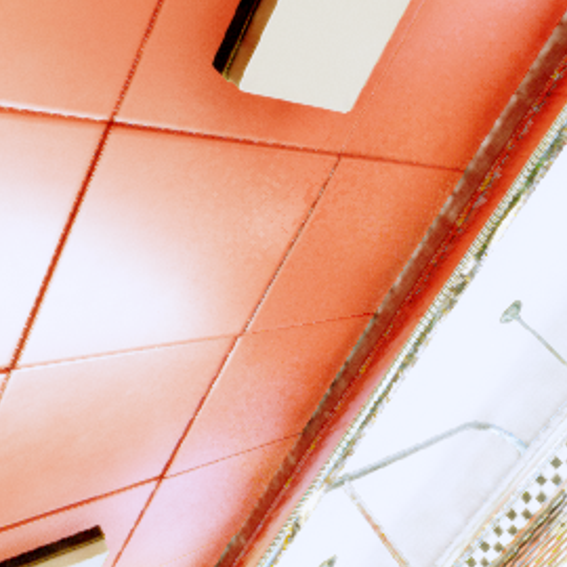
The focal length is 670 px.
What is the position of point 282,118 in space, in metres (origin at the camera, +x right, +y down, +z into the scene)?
(0.01, -0.40, 1.60)

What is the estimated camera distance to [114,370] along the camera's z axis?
1.94 meters

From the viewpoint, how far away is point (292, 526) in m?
3.02

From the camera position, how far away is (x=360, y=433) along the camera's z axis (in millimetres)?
2761

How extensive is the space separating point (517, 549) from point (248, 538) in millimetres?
2066

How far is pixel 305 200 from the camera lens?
186cm

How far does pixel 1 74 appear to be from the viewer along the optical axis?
118 centimetres

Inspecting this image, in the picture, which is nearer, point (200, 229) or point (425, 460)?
point (200, 229)

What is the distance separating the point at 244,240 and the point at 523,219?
1.27m

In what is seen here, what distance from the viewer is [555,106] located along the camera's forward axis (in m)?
1.97

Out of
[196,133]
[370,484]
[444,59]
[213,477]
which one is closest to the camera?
[196,133]

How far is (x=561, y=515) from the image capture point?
4.08m

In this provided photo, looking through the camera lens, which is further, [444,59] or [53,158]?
[444,59]

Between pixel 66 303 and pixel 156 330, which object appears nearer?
pixel 66 303

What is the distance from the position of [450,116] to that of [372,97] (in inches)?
15.0

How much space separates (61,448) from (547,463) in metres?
3.13

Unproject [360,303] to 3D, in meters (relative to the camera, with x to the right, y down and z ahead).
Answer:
(0.30, 0.06, 2.48)

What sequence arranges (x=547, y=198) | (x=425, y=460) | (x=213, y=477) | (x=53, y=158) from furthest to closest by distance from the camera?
1. (x=425, y=460)
2. (x=213, y=477)
3. (x=547, y=198)
4. (x=53, y=158)

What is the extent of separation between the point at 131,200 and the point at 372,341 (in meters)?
1.36

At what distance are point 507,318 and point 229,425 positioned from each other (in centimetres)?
144

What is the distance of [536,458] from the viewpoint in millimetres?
4060

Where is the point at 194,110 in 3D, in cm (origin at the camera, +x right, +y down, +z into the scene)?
(-18, -37, 145)

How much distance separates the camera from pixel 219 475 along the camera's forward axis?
2.75 meters
